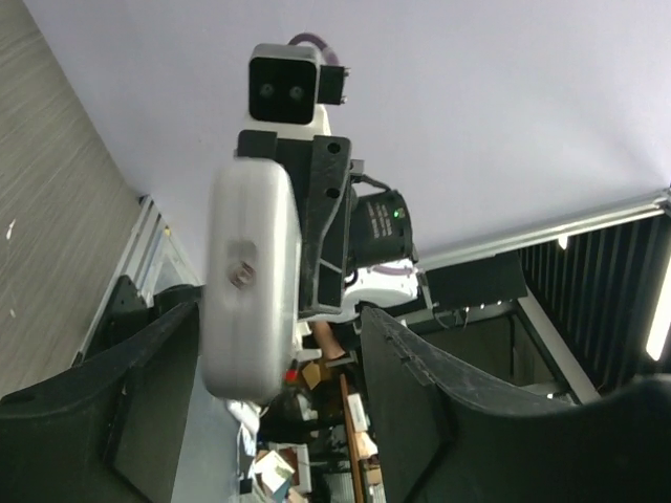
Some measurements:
For the next grasp on the round black motor housing at pixel x=380, y=235, shift left or shift right?

Right

Report the distance the round black motor housing at pixel x=380, y=235 lies ahead of the fingertips along the gripper's heading. Measure in inches.

5.8 inches

